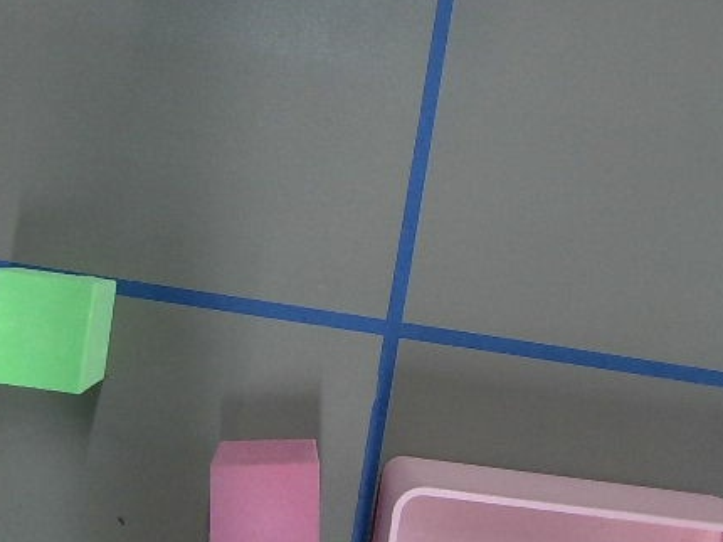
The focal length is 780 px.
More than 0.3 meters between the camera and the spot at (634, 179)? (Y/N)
Y
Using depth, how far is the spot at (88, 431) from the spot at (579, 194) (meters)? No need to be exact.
0.34
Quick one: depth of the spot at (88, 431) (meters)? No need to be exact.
0.47
